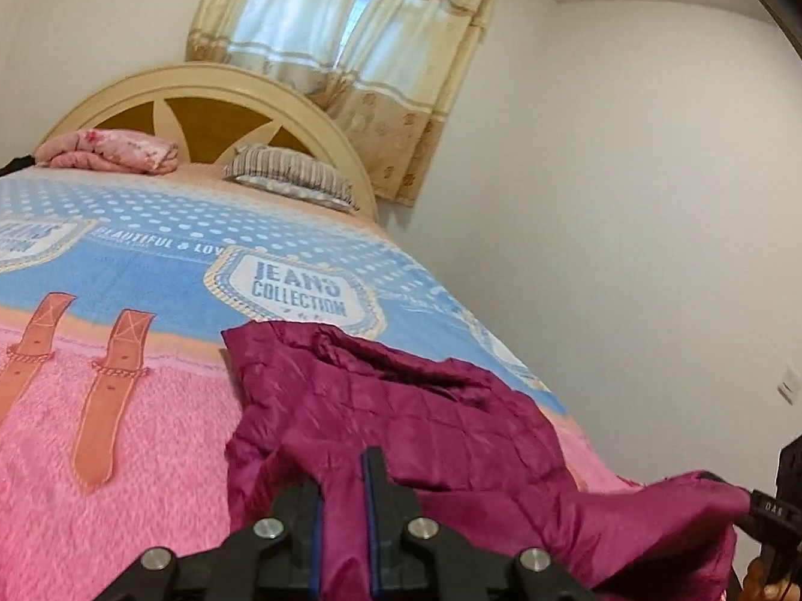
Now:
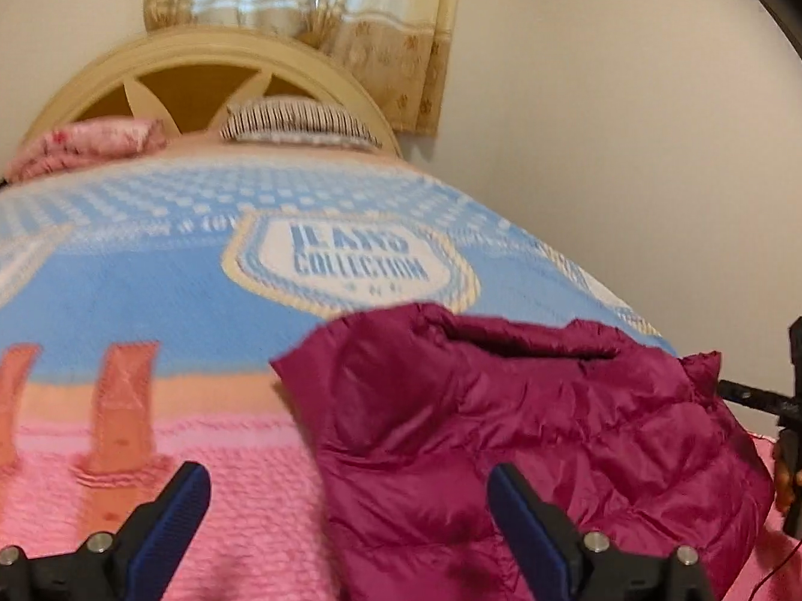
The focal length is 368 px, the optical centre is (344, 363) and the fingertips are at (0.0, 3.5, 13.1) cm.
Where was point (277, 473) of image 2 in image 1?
[210, 389]
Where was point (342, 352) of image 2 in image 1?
[262, 332]
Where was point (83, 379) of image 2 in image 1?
[104, 322]
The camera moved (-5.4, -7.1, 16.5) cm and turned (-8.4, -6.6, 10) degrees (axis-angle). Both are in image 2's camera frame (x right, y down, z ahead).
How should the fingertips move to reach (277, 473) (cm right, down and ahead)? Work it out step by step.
Same point in image 1: (210, 389)
Lens distortion: small
Without the rotation = (210, 389) rotated by (8.4, 6.6, -10) degrees = (258, 354)
Shift in y = 354 - 473 = -119 px
Pixels from centre = 354 - 363 = -9 px
Depth = (focal length * move down - pixels from centre * move ahead) / shift = (368 * (-7.1) - (-9) * 16.5) / (-119) = (-2612.8 - (-148.5)) / (-119) = -2464.3 / (-119) = 20.7 cm
Right of the camera ≈ -4.0 cm
Down from the camera ≈ 6.5 cm
Offset = (right, down, depth) - fingertips = (-4.0, 6.5, 20.7) - (0.0, 3.5, 13.1) = (-4.0, 3.0, 7.6) cm
Between the fingers? no
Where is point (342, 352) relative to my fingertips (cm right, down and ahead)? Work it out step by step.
Same point in image 1: (262, 332)
Lens distortion: small
Without the rotation = (262, 332) rotated by (8.4, 6.6, -10) degrees = (295, 289)
Shift in y = 289 - 352 = -63 px
Pixels from centre = 289 - 363 = -74 px
Depth = (focal length * move down - pixels from centre * move ahead) / shift = (368 * (-7.1) - (-74) * 16.5) / (-63) = (-2612.8 - (-1221)) / (-63) = -1391.8 / (-63) = 22.1 cm
Right of the camera = (x - centre x) * depth / focal length = (342 - 344) * 22.1 / 368 = -0.1 cm
Down from the camera = (y - centre y) * depth / focal length = (352 - 363) * 22.1 / 368 = -0.7 cm
Offset = (right, down, depth) - fingertips = (-0.1, -0.7, 22.1) - (0.0, 3.5, 13.1) = (-0.1, -4.2, 9.0) cm
Between the fingers? no
